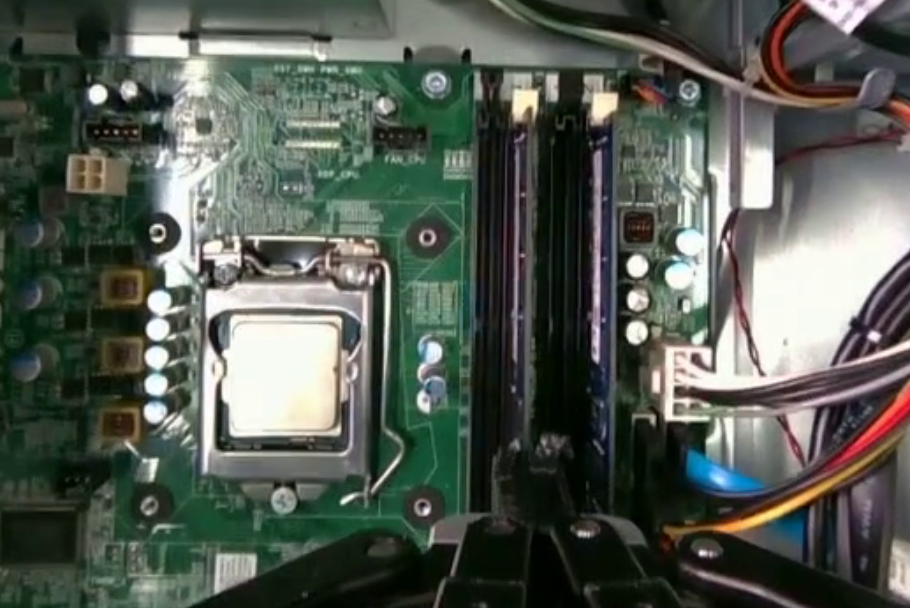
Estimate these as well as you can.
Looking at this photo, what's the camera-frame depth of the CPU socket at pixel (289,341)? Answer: around 18.8 centimeters
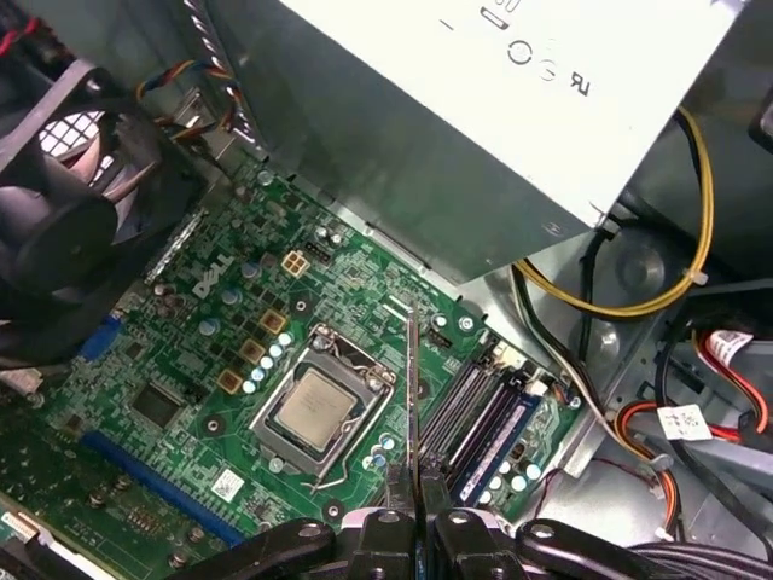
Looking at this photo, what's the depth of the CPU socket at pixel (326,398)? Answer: around 24.1 centimeters
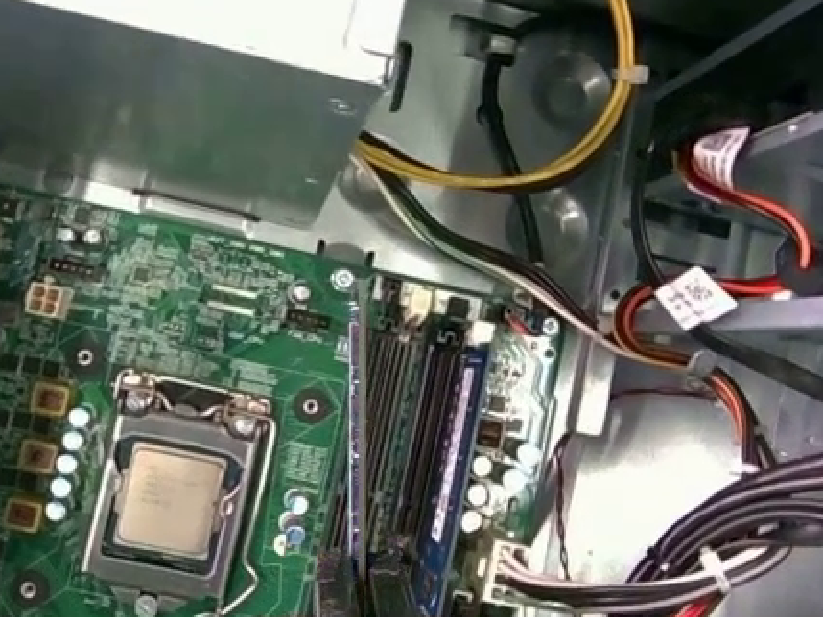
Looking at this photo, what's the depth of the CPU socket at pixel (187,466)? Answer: around 23.9 centimeters
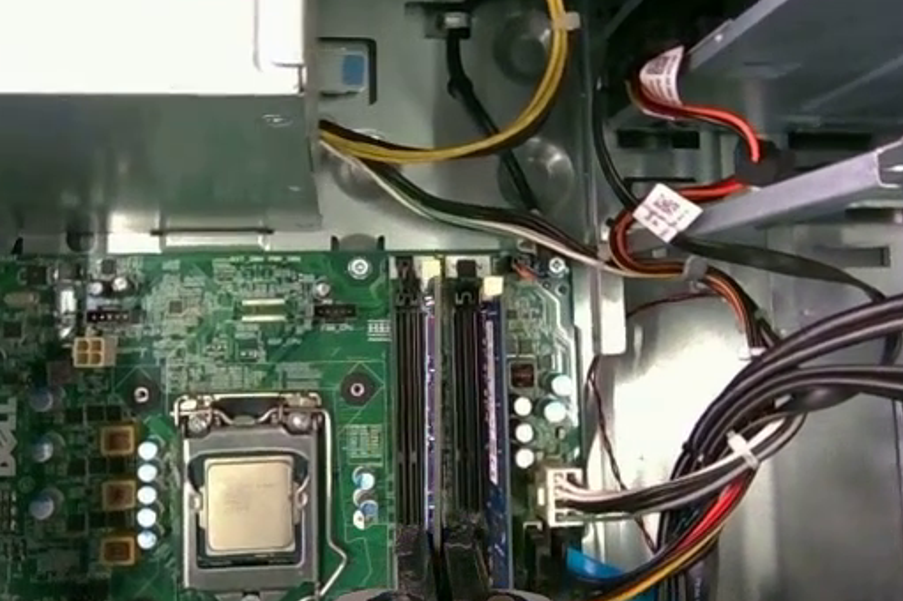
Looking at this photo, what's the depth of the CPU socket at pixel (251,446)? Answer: around 23.9 centimeters
